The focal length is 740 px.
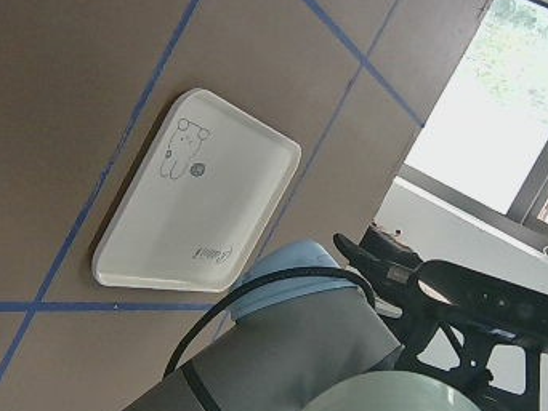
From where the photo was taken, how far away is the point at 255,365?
45.6 centimetres

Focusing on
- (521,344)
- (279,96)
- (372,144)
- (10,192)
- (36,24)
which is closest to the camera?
(521,344)

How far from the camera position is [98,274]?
0.764 m

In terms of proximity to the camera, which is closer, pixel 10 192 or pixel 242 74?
pixel 10 192

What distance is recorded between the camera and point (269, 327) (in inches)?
18.42

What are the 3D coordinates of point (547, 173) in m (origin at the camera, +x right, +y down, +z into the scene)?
(1.004, -0.119, 2.676)

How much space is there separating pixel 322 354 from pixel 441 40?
2.952 ft

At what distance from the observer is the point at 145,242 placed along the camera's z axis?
0.808 m

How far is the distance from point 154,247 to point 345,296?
40.0 cm

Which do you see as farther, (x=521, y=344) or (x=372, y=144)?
(x=372, y=144)

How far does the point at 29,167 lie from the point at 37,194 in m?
0.031

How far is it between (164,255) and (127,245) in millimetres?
75

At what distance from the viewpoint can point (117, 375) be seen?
90.7cm

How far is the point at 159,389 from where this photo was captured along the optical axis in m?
0.468

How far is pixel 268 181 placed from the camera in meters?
0.972

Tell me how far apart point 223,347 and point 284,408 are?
55 mm

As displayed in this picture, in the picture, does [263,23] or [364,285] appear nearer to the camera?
[364,285]

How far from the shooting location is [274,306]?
473 millimetres

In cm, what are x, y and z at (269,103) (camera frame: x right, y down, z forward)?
(-0.4, -12.0, 88.2)

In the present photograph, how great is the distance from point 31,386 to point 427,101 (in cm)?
84.9

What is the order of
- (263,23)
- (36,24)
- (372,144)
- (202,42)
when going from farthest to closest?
(372,144) → (263,23) → (202,42) → (36,24)

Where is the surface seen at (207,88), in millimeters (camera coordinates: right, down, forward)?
(-67, -118, 767)

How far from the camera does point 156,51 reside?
67.6 centimetres
